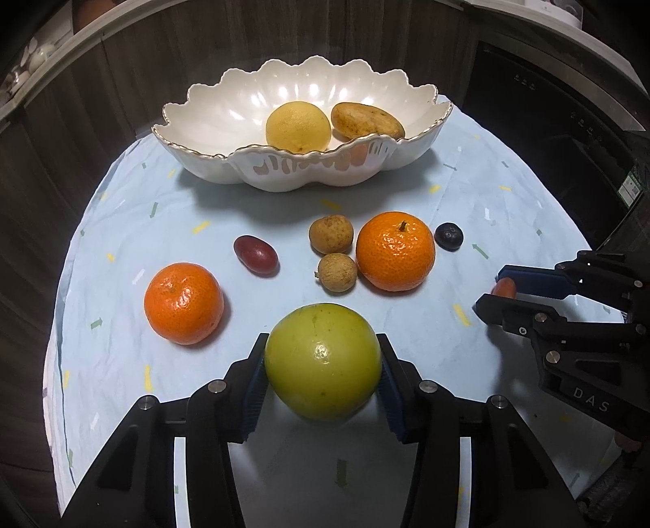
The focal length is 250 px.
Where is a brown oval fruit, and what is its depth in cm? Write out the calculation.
Position in the image: (254, 252)
Opposite edges: (245, 265), (267, 243)
Size in pixels = sqrt((267 - 245)^2 + (265 - 243)^2) = 31 px
Actual size: about 1.9 cm
Distance = focal length * actual size / size in pixels = 250 * 1.9 / 31 = 15.3 cm
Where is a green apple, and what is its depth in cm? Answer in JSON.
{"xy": [321, 354], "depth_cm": 8.1}
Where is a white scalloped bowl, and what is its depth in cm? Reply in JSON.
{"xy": [215, 134], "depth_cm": 22.4}
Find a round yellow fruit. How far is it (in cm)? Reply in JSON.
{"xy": [299, 127], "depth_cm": 16.2}
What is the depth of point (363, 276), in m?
0.15
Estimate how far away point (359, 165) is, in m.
0.14
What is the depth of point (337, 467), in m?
0.09
